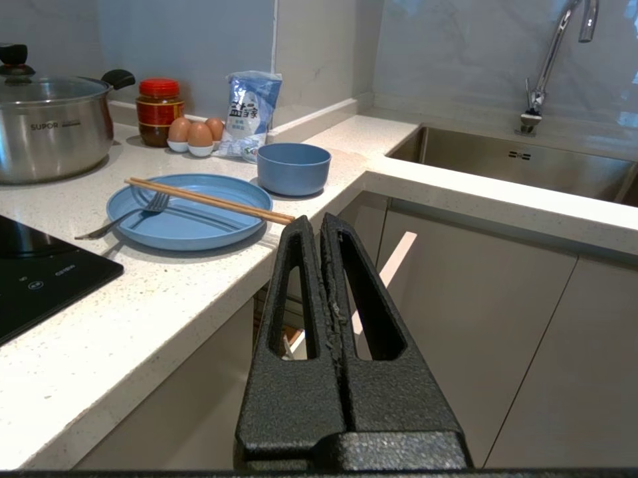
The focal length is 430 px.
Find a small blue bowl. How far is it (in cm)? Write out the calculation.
Location: (294, 168)
Edges: (257, 170), (328, 170)
Size in pixels = 328 - 257 = 71 px
Physical size ≈ 10.5 cm
Depth = focal length × physical size / size in pixels = 430 × 10.5 / 71 = 63.6 cm
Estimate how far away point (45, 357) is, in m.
0.34
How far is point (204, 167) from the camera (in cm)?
74.7
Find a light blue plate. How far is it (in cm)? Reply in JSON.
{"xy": [187, 218], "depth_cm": 55.3}
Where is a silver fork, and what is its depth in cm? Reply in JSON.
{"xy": [124, 218], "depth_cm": 49.9}
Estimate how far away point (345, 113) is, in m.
1.10
